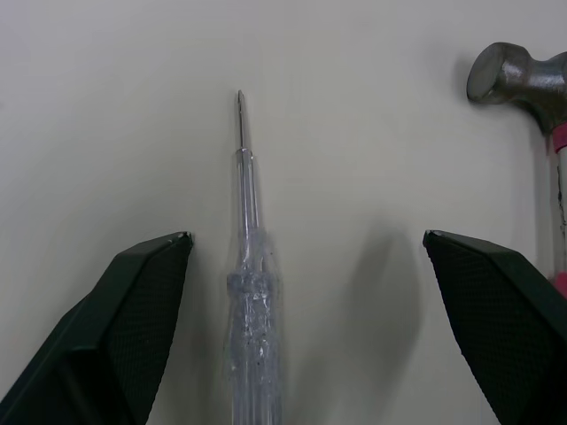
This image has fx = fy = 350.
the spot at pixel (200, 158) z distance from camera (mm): 111
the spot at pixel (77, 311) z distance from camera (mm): 60
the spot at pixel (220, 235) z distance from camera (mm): 106
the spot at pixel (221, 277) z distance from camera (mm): 102
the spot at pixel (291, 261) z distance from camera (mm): 106
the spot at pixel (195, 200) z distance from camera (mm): 108
